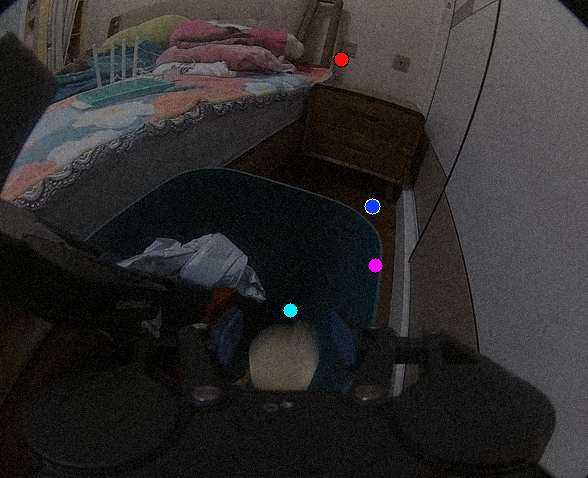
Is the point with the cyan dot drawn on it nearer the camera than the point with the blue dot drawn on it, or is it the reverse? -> the point with the cyan dot drawn on it
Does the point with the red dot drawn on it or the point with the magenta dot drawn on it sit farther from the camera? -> the point with the red dot drawn on it
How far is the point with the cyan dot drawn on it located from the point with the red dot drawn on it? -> 54.3 inches
